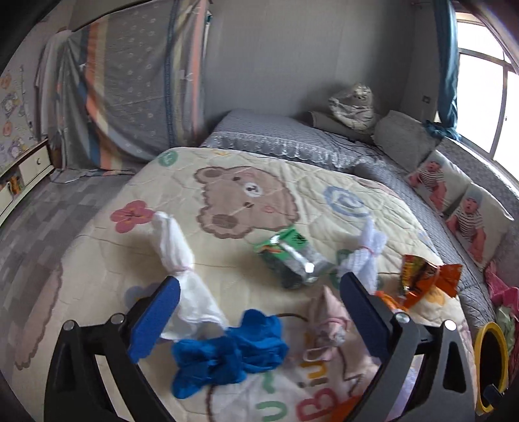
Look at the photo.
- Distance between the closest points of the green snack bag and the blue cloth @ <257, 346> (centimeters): 5.4
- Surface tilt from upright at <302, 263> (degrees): 78
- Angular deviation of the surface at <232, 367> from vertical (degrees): 61
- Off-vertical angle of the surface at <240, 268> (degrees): 90
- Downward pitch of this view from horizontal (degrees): 38
